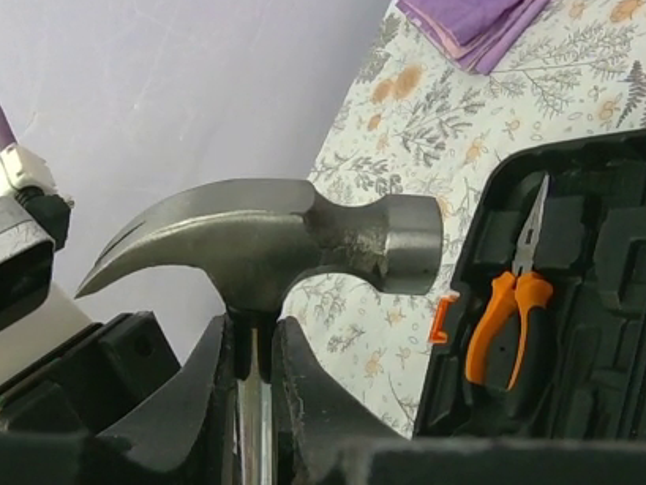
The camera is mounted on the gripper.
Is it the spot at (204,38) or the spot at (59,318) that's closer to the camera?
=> the spot at (59,318)
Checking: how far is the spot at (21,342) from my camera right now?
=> 210 mm
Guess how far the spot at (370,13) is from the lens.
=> 801 mm
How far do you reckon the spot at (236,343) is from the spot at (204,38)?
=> 655 mm
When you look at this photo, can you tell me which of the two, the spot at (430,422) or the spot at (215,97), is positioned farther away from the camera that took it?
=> the spot at (215,97)
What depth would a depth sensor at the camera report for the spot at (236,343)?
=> 132 mm
